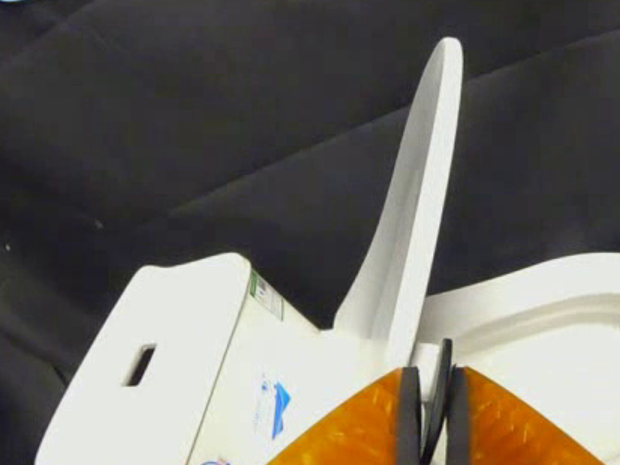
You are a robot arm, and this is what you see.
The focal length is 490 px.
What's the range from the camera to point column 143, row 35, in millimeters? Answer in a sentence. That's 650mm.
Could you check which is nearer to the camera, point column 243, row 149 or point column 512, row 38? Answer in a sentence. Point column 512, row 38 is nearer.
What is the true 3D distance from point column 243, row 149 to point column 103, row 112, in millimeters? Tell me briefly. approx 243mm
